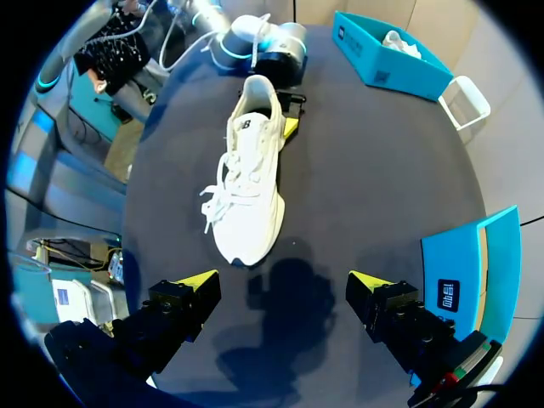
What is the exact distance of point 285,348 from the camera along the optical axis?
234 mm

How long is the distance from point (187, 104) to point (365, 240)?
0.532 meters

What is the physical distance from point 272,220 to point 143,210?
30.0 centimetres

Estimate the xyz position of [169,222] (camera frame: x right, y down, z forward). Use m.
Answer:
(-0.221, 0.026, 0.294)

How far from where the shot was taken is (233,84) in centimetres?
37.9

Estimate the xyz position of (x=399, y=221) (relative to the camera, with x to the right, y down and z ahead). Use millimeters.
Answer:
(211, 23, 277)

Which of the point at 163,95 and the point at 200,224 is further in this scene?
the point at 163,95

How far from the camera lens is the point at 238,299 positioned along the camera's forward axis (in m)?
0.259

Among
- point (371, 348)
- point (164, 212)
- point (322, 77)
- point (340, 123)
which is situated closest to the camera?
point (371, 348)

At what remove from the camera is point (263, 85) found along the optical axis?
0.230m

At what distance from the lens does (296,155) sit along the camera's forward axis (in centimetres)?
31.5

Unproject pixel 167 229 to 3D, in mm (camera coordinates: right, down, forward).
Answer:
(-224, 39, 291)

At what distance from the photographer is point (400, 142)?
31.8 cm

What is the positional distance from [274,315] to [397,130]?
1.497 feet

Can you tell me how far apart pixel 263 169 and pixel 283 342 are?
0.277 m

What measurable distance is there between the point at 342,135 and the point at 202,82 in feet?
1.433

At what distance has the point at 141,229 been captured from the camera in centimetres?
29.3

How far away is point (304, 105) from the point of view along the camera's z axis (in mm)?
346

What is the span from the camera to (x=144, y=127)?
36.6 cm

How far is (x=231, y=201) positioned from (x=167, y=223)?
6.82 inches

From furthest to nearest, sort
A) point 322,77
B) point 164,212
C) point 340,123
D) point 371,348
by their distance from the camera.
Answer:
point 322,77 → point 340,123 → point 164,212 → point 371,348

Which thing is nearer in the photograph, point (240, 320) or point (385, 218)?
point (240, 320)

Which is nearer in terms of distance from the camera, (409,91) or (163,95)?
(409,91)
